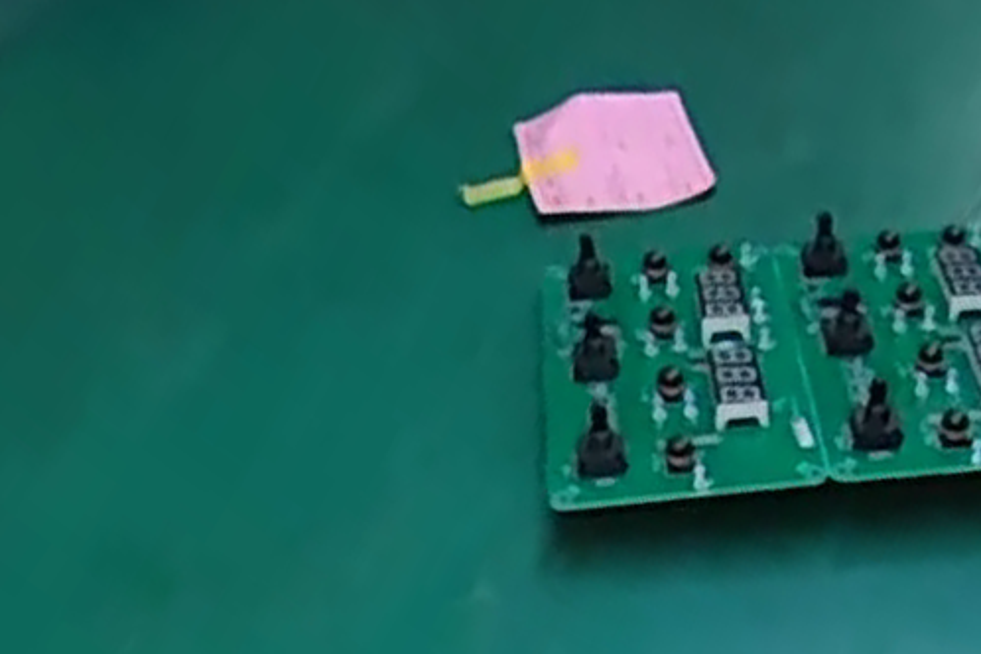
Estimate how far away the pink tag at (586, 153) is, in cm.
73.4
